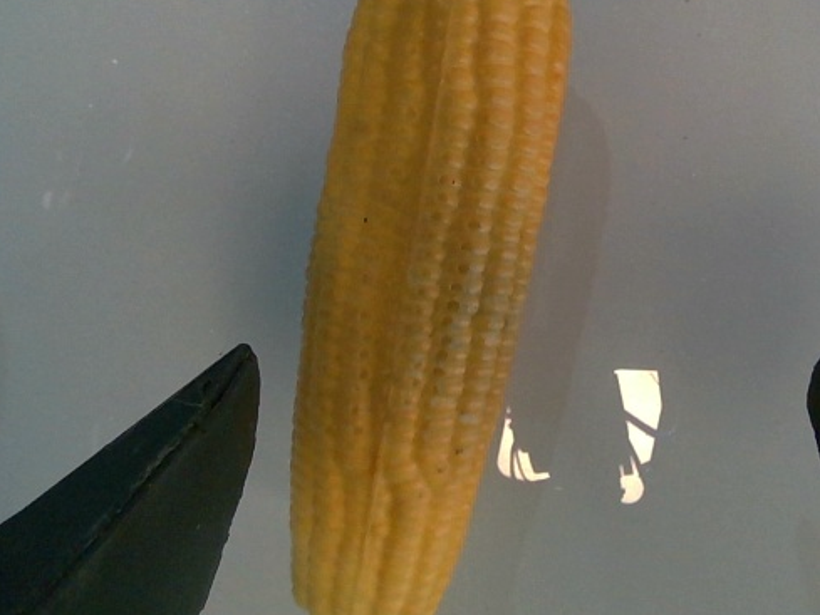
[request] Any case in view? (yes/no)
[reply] no
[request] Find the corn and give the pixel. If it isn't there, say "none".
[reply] (436, 267)
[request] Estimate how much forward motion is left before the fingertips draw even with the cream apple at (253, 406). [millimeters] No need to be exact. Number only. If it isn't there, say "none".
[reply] none
